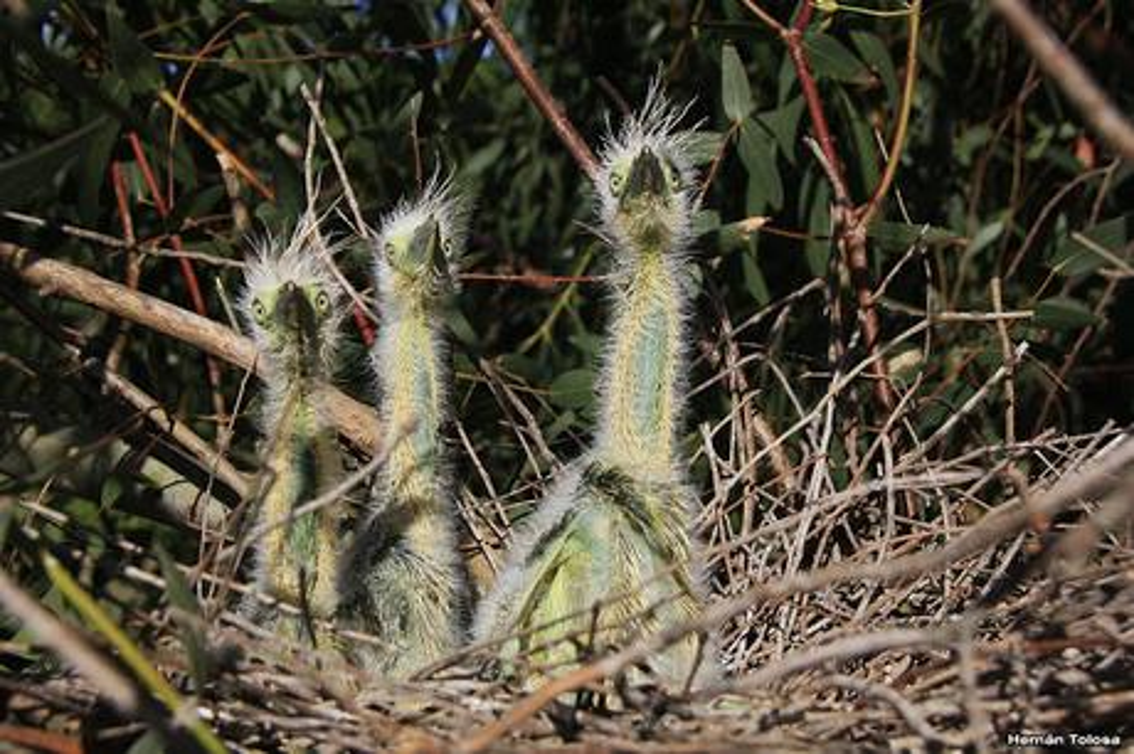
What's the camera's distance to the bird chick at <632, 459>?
about 103.7 cm

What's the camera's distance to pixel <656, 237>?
about 105.9 cm

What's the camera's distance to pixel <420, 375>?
about 106.2 cm

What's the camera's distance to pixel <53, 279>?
about 113.0 cm

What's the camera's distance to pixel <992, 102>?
about 155.2 cm

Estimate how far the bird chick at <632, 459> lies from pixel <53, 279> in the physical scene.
about 30.3 cm

